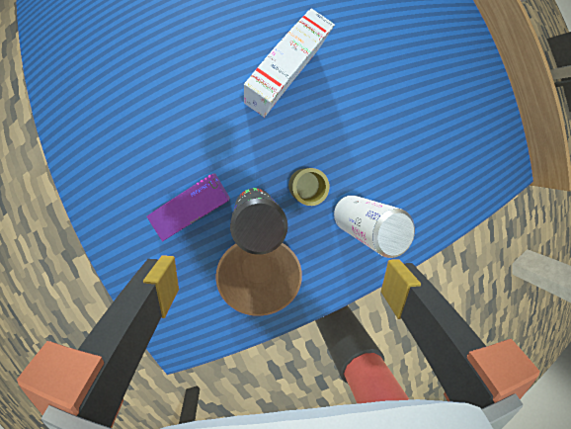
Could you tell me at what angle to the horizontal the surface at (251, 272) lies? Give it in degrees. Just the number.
0

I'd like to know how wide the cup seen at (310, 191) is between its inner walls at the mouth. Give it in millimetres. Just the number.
38

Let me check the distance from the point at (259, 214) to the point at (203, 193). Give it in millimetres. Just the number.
116

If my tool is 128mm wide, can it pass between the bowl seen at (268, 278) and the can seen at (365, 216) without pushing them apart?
No.

